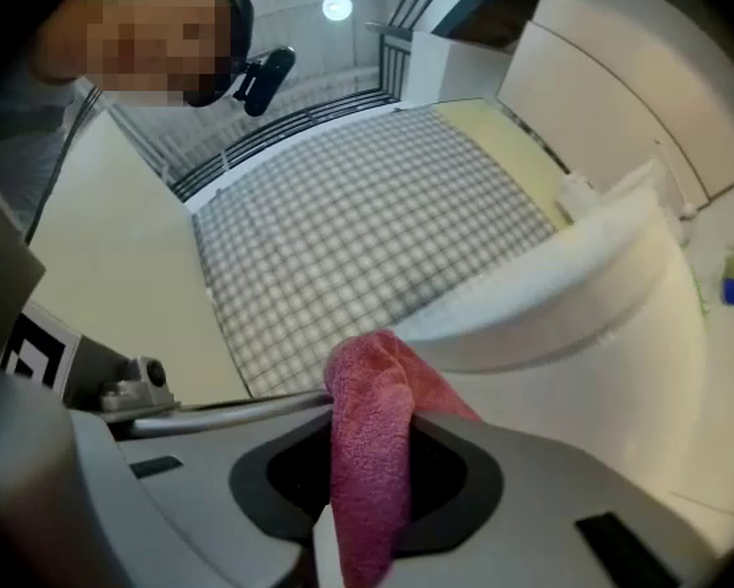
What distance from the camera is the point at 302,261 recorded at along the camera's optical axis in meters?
0.868

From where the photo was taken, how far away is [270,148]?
108.1cm

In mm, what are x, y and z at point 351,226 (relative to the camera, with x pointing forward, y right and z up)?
(889, -73, 310)

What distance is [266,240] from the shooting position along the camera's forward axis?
913mm

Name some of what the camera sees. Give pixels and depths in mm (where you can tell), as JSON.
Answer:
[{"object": "cloth", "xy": [370, 455], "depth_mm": 73}, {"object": "toilet", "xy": [572, 297]}]

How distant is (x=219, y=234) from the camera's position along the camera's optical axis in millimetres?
956

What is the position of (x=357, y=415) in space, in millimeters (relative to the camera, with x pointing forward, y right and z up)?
(86, -5, -58)

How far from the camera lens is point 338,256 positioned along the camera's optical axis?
860mm

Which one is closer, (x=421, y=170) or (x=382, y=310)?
(x=382, y=310)

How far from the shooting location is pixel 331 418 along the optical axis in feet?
0.279

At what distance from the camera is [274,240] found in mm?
909

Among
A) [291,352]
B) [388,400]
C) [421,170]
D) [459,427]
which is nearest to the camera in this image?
[459,427]

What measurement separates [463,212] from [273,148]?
3.992ft

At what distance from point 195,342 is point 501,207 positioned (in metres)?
1.717

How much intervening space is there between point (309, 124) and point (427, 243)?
47.08 inches

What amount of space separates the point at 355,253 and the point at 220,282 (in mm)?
696

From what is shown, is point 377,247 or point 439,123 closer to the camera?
point 377,247

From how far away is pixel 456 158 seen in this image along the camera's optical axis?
0.986m
